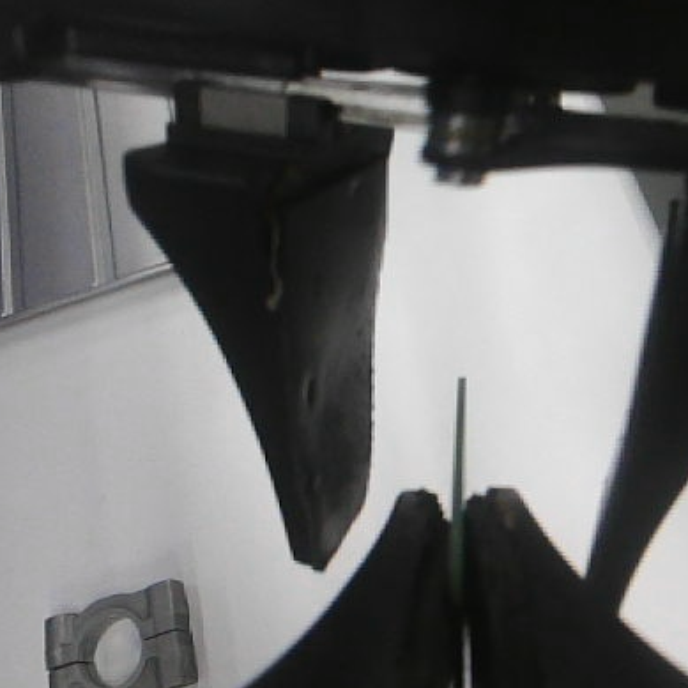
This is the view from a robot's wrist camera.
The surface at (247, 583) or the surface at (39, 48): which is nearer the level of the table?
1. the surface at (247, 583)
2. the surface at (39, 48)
1.

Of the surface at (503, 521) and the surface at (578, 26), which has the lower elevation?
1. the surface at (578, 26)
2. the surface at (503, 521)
2.

